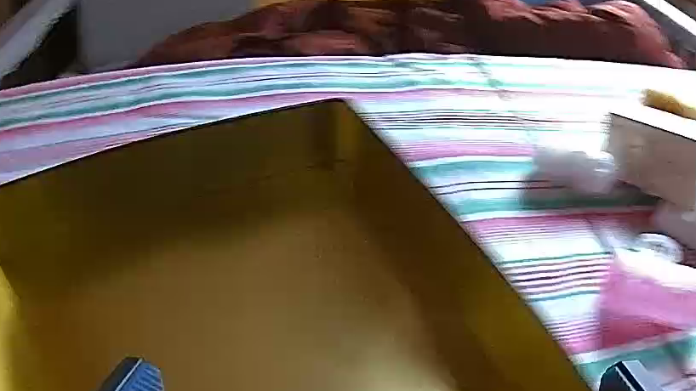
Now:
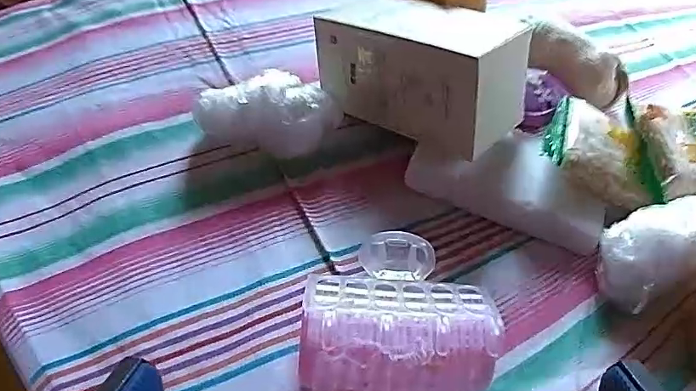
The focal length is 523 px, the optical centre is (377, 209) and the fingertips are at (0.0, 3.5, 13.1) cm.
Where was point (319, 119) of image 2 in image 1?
[610, 173]
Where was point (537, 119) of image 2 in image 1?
out of view
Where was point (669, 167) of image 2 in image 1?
out of view
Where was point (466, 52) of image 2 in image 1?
out of view
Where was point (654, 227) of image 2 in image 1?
out of view
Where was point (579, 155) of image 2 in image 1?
out of view
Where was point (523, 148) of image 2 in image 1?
out of view
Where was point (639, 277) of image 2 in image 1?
out of view
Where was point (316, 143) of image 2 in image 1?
[608, 187]
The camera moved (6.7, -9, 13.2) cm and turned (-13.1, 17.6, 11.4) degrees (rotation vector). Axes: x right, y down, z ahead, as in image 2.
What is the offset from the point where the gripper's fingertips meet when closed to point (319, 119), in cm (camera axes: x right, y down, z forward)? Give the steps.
Match in image 1: (610, 173)
Lens distortion: too large to triangulate
Depth by eye ≈ 23.5 cm
Right of the camera = (x - centre x) × depth / focal length = (319 - 377) × 23.5 / 523 = -2.6 cm
Down from the camera = (y - centre y) × depth / focal length = (119 - 209) × 23.5 / 523 = -4.0 cm
From the fingertips = (right, down, depth) - fingertips = (-2.6, -4.0, 23.5) - (0.0, 3.5, 13.1) = (-2.6, -7.5, 10.4) cm
Is that point where the fingertips would close? no
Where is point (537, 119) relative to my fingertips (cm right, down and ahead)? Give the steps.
Match in image 1: out of view, so can't triangulate
Depth by eye ≈ 27.2 cm
Right of the camera ≈ 8.7 cm
Down from the camera ≈ -4.9 cm
From the fingertips = (right, down, depth) - fingertips = (8.7, -4.9, 27.2) - (0.0, 3.5, 13.1) = (8.7, -8.4, 14.1) cm
Is that point where the fingertips would close? no
